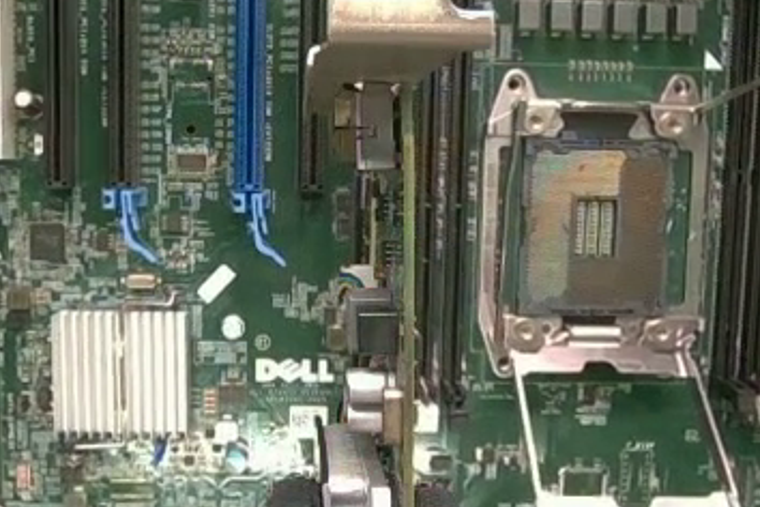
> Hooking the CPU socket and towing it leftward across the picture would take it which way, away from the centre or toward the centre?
toward the centre
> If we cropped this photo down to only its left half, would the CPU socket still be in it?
no
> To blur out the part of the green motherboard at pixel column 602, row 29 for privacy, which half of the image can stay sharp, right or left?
left
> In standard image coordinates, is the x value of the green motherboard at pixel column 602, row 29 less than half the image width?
no
